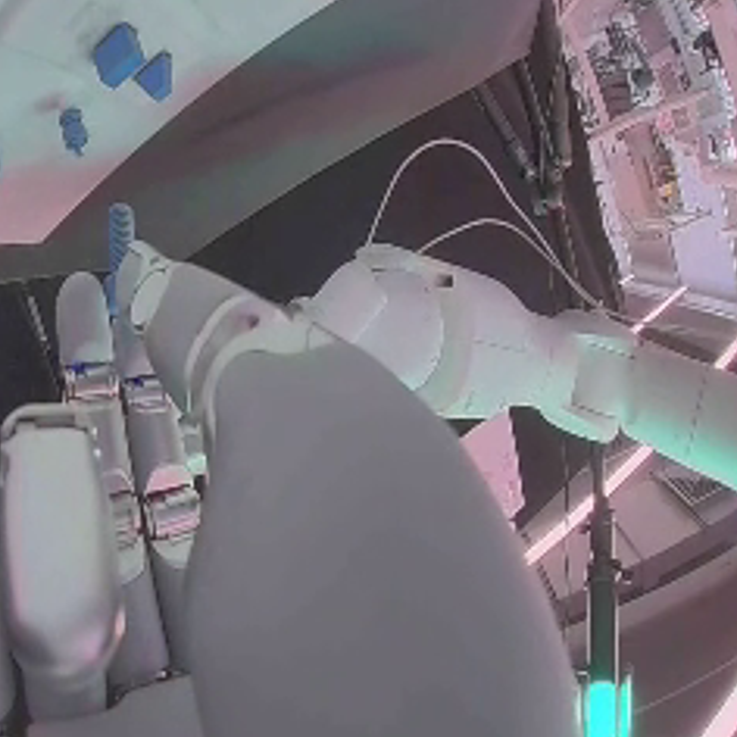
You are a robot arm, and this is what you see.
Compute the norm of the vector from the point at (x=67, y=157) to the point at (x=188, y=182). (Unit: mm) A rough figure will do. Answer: About 198 mm
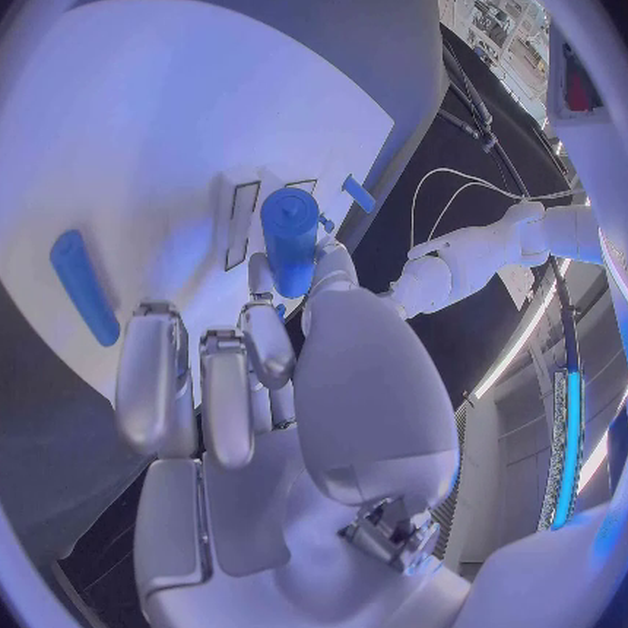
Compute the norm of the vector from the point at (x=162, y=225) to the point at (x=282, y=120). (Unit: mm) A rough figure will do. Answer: About 82 mm
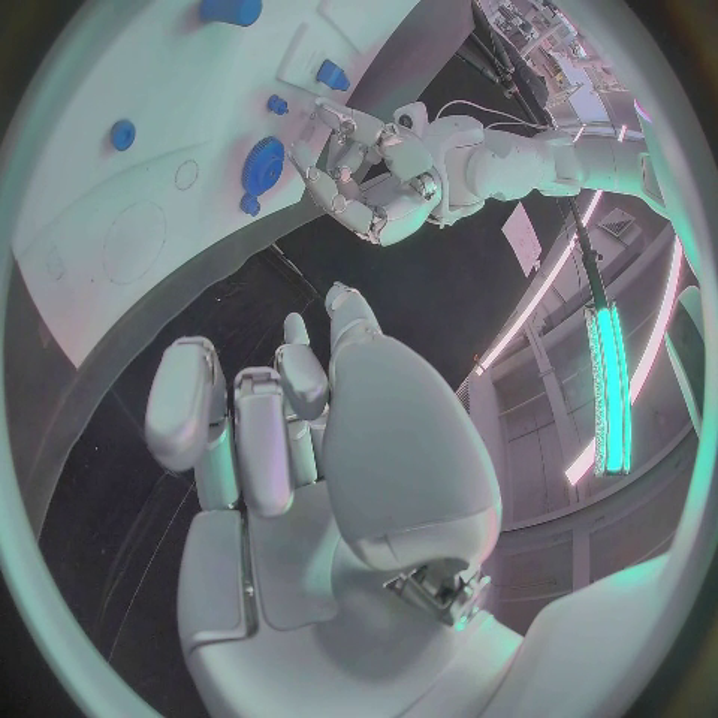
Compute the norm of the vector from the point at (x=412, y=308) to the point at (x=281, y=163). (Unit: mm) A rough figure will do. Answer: About 934 mm
